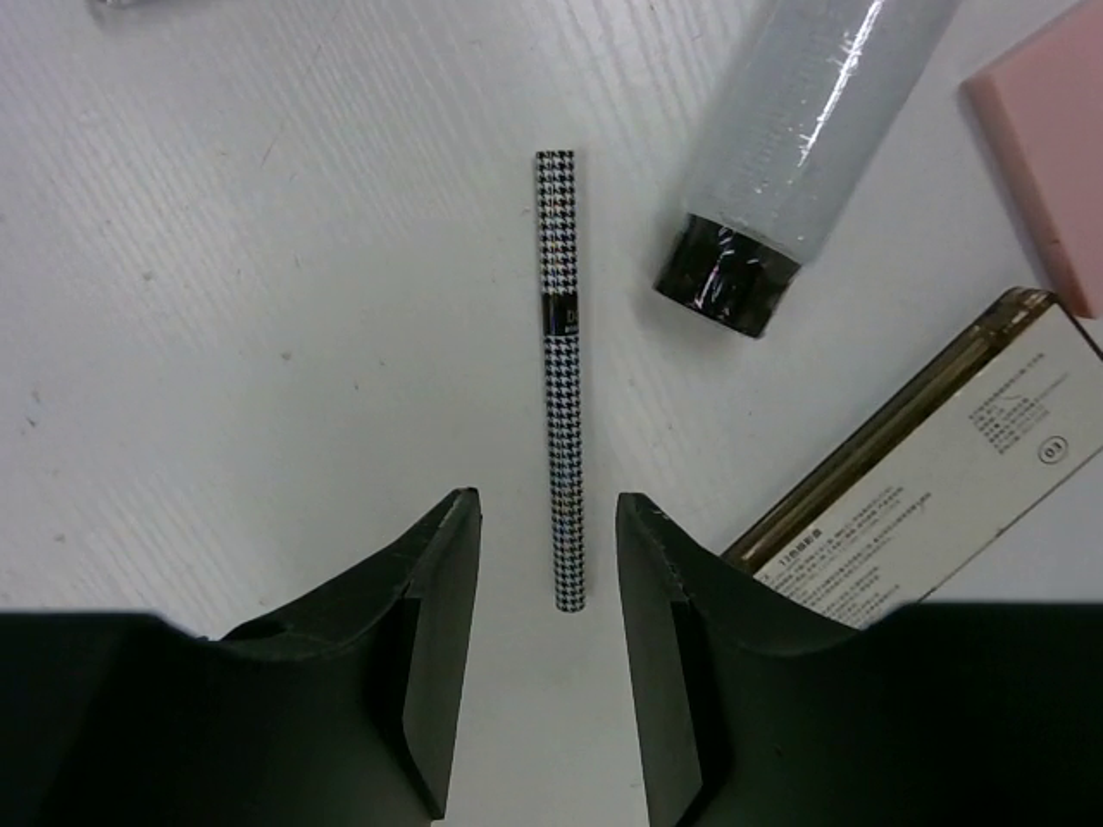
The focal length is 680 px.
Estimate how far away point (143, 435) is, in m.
0.185
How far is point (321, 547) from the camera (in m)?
0.198
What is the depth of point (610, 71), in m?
0.164
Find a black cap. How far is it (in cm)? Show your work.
Pixel: (721, 274)
Edge pixels: (674, 250), (777, 302)
Apparent span = sqrt((777 - 674)^2 + (302 - 250)^2) = 115 px
Real span: about 2.7 cm
Distance from the camera = focal length * real span / apparent span = 680 * 2.7 / 115 = 16.0 cm
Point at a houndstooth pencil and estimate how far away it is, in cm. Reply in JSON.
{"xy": [554, 164], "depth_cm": 16.8}
